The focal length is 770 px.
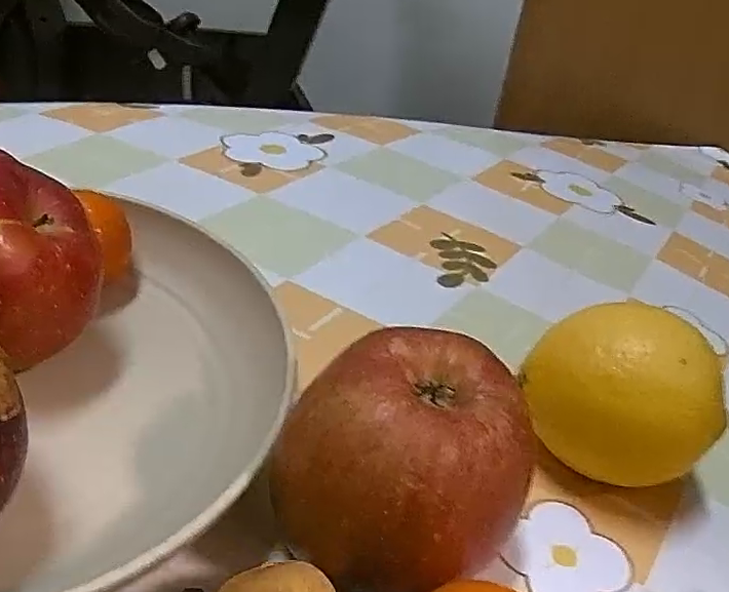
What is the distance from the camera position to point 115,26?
81.2 cm

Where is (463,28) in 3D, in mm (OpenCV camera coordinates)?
(167, -439, 1196)

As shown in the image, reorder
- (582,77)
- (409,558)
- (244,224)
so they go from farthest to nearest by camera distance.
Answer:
(582,77) → (244,224) → (409,558)

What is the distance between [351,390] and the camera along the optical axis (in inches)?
6.46

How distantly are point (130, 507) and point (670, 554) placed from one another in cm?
15.7

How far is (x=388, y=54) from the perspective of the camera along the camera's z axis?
123.8 centimetres

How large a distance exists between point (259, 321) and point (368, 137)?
24.3 centimetres

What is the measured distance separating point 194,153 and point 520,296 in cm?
18.0

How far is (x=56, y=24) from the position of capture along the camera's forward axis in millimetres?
1029

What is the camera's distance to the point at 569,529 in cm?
21.0

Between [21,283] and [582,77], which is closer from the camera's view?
[21,283]

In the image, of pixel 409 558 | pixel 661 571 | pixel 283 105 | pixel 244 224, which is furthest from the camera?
pixel 283 105

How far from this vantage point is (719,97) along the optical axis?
1.996ft

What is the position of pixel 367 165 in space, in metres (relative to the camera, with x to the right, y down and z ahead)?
(0.002, -0.070, 0.407)

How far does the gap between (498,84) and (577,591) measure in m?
1.141

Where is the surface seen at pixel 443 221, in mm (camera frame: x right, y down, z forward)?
(38, -36, 365)

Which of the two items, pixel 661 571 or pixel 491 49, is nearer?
pixel 661 571

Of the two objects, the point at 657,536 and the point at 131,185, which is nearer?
the point at 657,536

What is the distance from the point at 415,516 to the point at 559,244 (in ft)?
0.809

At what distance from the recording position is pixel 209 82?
1.031m

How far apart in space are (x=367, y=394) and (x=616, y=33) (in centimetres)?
55.1

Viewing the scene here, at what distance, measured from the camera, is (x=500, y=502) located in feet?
0.532

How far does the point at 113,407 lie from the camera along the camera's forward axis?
0.689ft
